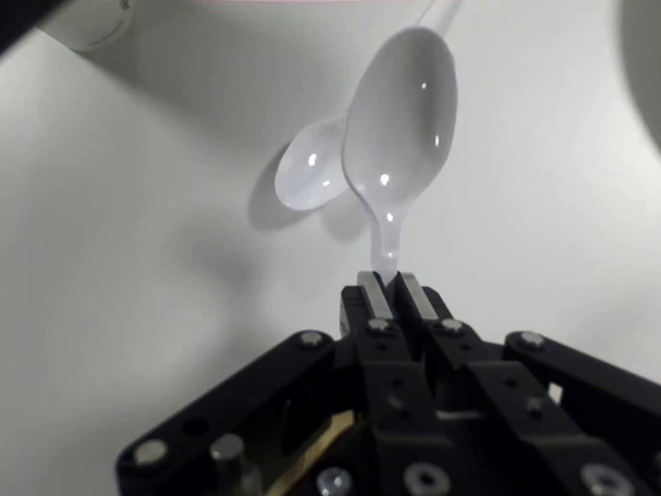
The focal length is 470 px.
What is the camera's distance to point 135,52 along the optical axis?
10.08 inches

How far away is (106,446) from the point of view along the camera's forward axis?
0.769 feet

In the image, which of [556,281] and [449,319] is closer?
[449,319]

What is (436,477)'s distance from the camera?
71 mm

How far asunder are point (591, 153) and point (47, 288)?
11.29 inches

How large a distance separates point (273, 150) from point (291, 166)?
0.98 inches

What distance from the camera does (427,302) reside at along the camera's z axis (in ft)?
0.476

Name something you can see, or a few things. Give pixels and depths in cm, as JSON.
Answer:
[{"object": "pale spoon", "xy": [402, 117], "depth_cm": 16.5}]

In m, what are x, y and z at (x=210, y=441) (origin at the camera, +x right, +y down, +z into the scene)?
(-0.022, 0.035, 0.083)

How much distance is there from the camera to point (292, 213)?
24.2 cm

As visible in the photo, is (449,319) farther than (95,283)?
No

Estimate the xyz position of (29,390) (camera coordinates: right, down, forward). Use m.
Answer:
(-0.160, 0.076, 0.239)

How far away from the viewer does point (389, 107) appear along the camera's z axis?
165 mm

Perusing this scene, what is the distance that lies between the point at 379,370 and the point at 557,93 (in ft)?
0.663

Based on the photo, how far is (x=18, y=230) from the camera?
249mm

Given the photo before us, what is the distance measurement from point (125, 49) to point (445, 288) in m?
0.216

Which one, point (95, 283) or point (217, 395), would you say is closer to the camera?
point (217, 395)

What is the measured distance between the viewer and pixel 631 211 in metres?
0.235
